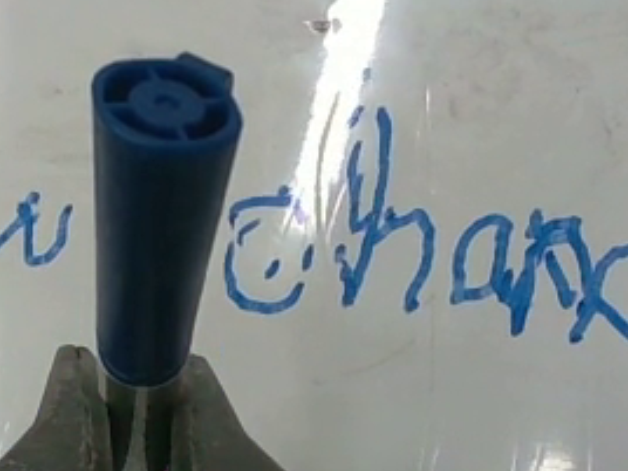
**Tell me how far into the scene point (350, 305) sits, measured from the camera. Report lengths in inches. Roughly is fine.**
9 in

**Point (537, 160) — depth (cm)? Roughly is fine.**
22 cm

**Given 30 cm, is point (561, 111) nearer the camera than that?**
yes

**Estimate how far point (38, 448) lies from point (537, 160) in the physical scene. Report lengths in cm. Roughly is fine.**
15 cm

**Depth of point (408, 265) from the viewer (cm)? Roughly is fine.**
22 cm

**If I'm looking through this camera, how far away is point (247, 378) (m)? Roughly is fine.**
0.22 m

